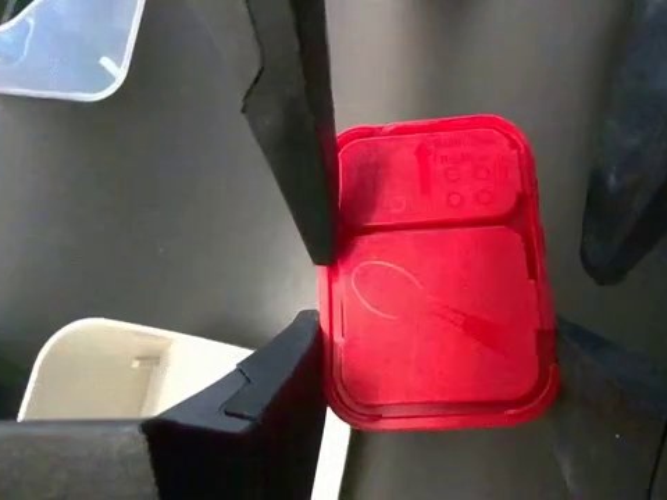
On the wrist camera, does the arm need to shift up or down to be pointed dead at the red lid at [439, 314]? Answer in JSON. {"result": "up"}
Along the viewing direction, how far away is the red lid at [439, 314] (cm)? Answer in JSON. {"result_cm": 9.3}
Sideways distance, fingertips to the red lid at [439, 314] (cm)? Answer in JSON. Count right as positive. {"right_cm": 0.1}
